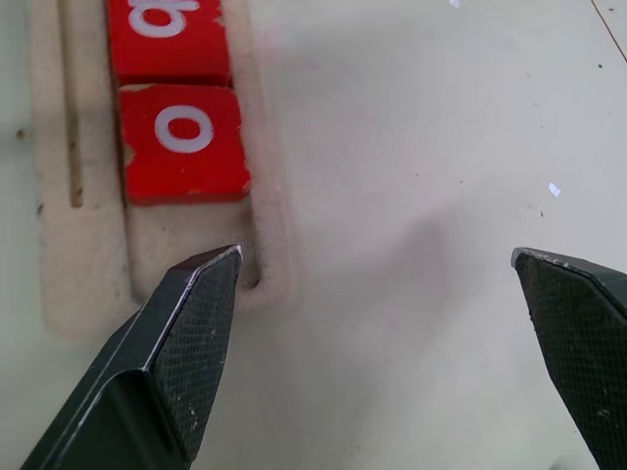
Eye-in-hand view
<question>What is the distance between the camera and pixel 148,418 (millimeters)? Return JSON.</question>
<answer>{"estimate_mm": 60}</answer>
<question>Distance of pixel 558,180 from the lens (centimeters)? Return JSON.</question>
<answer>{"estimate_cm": 16.5}</answer>
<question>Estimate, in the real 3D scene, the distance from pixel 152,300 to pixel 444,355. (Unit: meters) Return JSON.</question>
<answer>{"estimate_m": 0.093}</answer>
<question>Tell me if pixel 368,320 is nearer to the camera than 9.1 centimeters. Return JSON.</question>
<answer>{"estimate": false}</answer>
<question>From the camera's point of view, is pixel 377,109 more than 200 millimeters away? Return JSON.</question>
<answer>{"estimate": false}</answer>
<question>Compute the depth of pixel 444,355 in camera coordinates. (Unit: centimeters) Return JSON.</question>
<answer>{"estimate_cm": 12.3}</answer>
